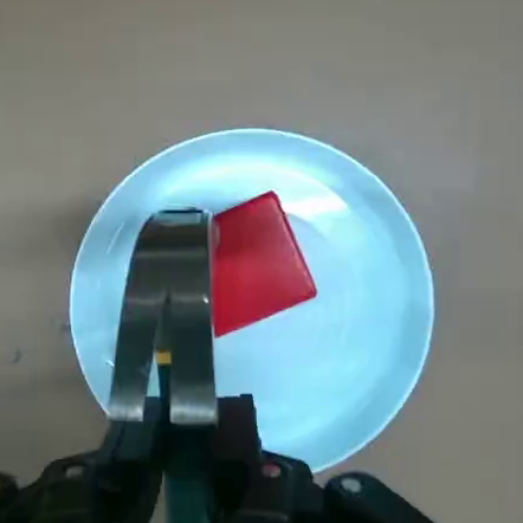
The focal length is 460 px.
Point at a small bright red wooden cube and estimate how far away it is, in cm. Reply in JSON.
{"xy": [258, 264], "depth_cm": 19.7}
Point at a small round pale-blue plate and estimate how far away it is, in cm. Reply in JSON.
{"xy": [357, 340], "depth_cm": 24.8}
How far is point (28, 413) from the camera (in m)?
0.265
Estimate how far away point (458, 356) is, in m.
0.251
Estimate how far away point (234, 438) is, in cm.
11.6
